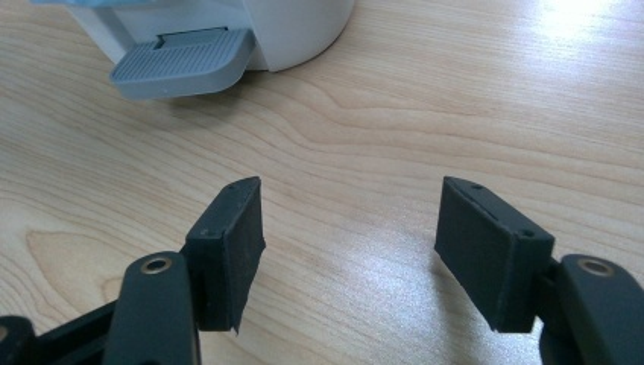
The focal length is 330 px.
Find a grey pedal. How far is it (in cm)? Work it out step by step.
Location: (190, 64)
Edge pixels: (112, 72), (249, 56)
Apparent span = √((249 − 112)² + (72 − 56)²) = 138 px
True span ≈ 6.8 cm
Distance = focal length × true span / apparent span = 330 × 6.8 / 138 = 16.3 cm
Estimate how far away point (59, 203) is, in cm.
15.9
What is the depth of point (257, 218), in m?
0.096
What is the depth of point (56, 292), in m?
0.132
